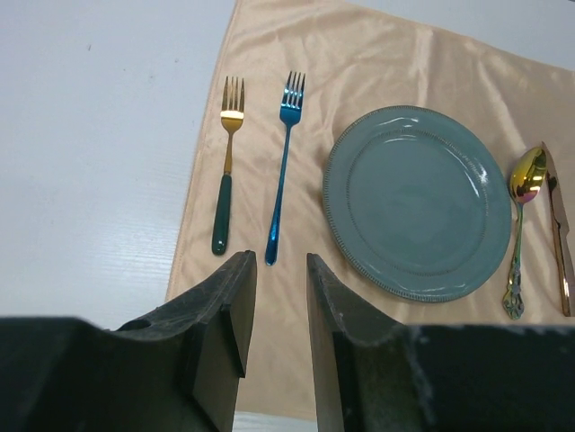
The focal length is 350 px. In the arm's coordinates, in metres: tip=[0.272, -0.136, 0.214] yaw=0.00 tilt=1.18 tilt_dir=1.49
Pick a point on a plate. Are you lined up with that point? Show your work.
Plate: at (418, 206)
Going straight down, the gripper lands at: (249, 291)
Error right in the picture ≈ 0.181 m
Error up in the picture ≈ 0.095 m
Picture right, in the arm's axes = (cos(yaw), sin(yaw)) = (cos(0.00), sin(0.00)) = (1.000, 0.000)
Picture up, in the arm's axes = (-sin(yaw), cos(yaw)) = (0.000, 1.000)
Move = error right · picture right + error up · picture up = 0.181 · (1.000, 0.000) + 0.095 · (0.000, 1.000) = (0.181, 0.095) m
Goal = tip + move = (0.272, -0.136) + (0.181, 0.095) = (0.453, -0.041) m
Distance to move = √(0.181² + 0.095²) = 0.204 m
Lined up (within 0.02 m)? 0.204 ≥ 0.02, so no
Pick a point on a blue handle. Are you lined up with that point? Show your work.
Blue handle: at (274, 229)
Going straight down, the gripper lands at: (249, 291)
Error right in the picture ≈ 0.022 m
Error up in the picture ≈ 0.061 m
Picture right, in the arm's axes = (cos(yaw), sin(yaw)) = (cos(0.00), sin(0.00)) = (1.000, 0.000)
Picture up, in the arm's axes = (-sin(yaw), cos(yaw)) = (0.000, 1.000)
Move = error right · picture right + error up · picture up = 0.022 · (1.000, 0.000) + 0.061 · (0.000, 1.000) = (0.022, 0.061) m
Goal = tip + move = (0.272, -0.136) + (0.022, 0.061) = (0.294, -0.075) m
Distance to move = √(0.022² + 0.061²) = 0.065 m
Lined up (within 0.02 m)? 0.065 ≥ 0.02, so no
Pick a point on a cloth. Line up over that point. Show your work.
Cloth: at (368, 60)
Going straight down, the gripper lands at: (249, 291)
Error right in the picture ≈ 0.136 m
Error up in the picture ≈ 0.283 m
Picture right, in the arm's axes = (cos(yaw), sin(yaw)) = (cos(0.00), sin(0.00)) = (1.000, 0.000)
Picture up, in the arm's axes = (-sin(yaw), cos(yaw)) = (0.000, 1.000)
Move = error right · picture right + error up · picture up = 0.136 · (1.000, 0.000) + 0.283 · (0.000, 1.000) = (0.136, 0.283) m
Goal = tip + move = (0.272, -0.136) + (0.136, 0.283) = (0.408, 0.147) m
Distance to move = √(0.136² + 0.283²) = 0.314 m
Lined up before moving (within 0.02 m)? 0.314 ≥ 0.02, so no
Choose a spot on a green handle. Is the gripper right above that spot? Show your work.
Green handle: at (225, 198)
Going straight down, the gripper lands at: (249, 291)
Error right in the picture ≈ -0.028 m
Error up in the picture ≈ 0.089 m
Picture right, in the arm's axes = (cos(yaw), sin(yaw)) = (cos(0.00), sin(0.00)) = (1.000, 0.000)
Picture up, in the arm's axes = (-sin(yaw), cos(yaw)) = (0.000, 1.000)
Move = error right · picture right + error up · picture up = -0.028 · (1.000, 0.000) + 0.089 · (0.000, 1.000) = (-0.028, 0.089) m
Goal = tip + move = (0.272, -0.136) + (-0.028, 0.089) = (0.244, -0.047) m
Distance to move = √((-0.028)² + 0.089²) = 0.093 m
Lined up (within 0.02 m)? 0.093 ≥ 0.02, so no
